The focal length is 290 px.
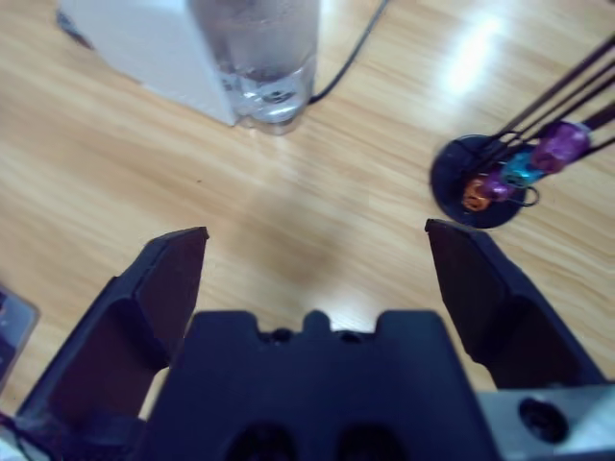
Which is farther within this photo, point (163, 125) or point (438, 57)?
point (438, 57)

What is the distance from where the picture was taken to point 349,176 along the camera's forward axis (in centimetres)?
32.7

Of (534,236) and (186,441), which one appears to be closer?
(186,441)

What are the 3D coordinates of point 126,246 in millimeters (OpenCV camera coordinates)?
(-203, 3, 306)

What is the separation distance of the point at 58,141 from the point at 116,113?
0.074 m

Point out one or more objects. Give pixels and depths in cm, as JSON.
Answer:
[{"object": "capsule rack", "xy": [495, 177], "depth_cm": 25.7}]

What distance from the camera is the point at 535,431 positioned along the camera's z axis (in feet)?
0.143

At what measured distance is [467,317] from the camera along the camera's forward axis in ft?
0.292

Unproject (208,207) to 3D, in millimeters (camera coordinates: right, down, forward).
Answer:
(-119, -40, 315)

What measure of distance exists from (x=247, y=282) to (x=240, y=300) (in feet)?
0.063

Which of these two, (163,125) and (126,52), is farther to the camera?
(163,125)

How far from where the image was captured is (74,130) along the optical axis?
0.326 m

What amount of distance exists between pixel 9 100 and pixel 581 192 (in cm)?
70.0

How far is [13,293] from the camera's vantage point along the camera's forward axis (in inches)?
11.55

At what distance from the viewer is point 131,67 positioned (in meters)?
0.307

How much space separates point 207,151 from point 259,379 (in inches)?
12.92

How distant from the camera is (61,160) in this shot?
1.048 ft

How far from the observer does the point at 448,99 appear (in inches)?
13.59
